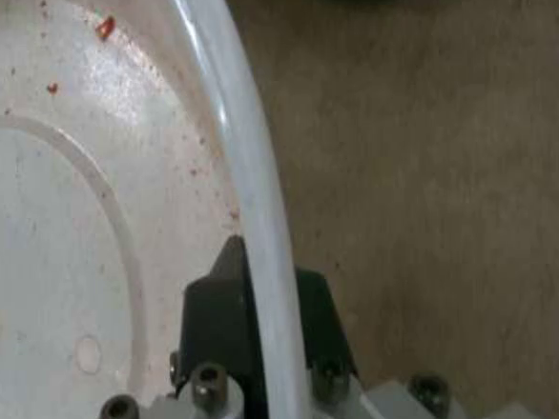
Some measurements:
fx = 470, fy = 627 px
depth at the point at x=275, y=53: 724 mm
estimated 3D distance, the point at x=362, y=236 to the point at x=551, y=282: 244 mm
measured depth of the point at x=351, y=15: 703 mm
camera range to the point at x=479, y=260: 681 mm
